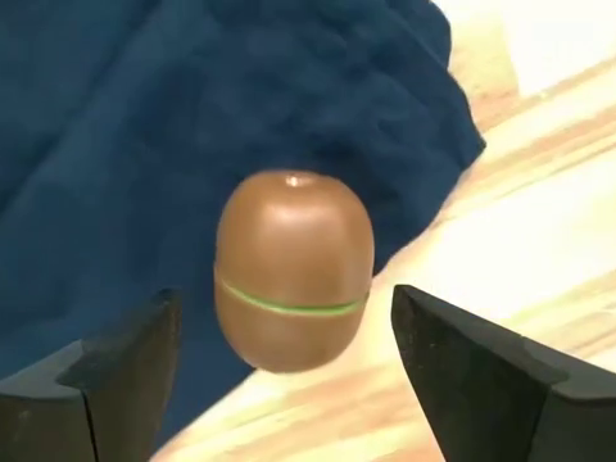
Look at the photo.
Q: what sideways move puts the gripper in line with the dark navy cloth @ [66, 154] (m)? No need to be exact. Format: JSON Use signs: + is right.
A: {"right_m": -0.07}
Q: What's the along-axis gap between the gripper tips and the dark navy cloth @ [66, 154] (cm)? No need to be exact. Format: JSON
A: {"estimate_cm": 5}
